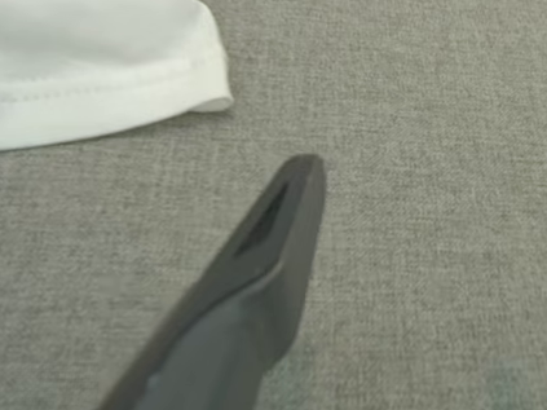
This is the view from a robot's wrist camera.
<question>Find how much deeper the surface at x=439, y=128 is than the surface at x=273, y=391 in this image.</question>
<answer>3.3 cm</answer>
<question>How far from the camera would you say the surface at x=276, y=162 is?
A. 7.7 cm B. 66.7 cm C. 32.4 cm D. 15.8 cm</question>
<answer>D.</answer>
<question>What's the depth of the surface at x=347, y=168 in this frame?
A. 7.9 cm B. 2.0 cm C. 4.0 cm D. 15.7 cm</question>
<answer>D.</answer>
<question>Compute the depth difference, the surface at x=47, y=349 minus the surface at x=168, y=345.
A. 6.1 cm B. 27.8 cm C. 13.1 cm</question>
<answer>A.</answer>
